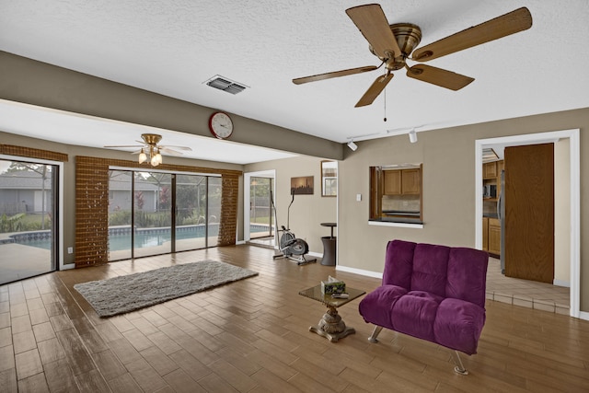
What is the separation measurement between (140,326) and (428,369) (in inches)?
111

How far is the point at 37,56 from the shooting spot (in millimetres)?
2008

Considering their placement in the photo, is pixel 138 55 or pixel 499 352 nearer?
pixel 138 55

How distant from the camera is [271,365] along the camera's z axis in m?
2.29

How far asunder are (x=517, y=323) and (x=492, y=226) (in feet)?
11.0

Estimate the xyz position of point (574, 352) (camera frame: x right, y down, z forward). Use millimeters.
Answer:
(2501, 1388, 2496)

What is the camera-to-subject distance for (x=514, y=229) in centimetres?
437

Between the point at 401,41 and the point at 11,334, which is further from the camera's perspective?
the point at 11,334

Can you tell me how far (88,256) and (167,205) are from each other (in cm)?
187

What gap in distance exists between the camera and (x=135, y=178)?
6.33m

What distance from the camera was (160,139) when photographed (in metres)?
4.41

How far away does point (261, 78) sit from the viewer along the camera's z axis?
241 centimetres

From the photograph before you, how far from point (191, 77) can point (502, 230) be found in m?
5.23

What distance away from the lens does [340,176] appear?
539cm

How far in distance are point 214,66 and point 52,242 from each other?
523 centimetres

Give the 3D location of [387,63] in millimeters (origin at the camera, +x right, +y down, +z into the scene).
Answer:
(540, -771, 1615)

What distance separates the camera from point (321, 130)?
4.29 meters

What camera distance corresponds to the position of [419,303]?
235 centimetres

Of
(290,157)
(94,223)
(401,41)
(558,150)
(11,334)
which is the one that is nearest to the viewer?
(401,41)

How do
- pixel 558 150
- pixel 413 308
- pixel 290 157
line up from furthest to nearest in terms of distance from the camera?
pixel 290 157
pixel 558 150
pixel 413 308

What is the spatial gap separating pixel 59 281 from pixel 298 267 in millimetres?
4025

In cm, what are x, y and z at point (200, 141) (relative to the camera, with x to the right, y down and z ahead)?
(-164, -96, 487)

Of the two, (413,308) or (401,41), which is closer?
(401,41)
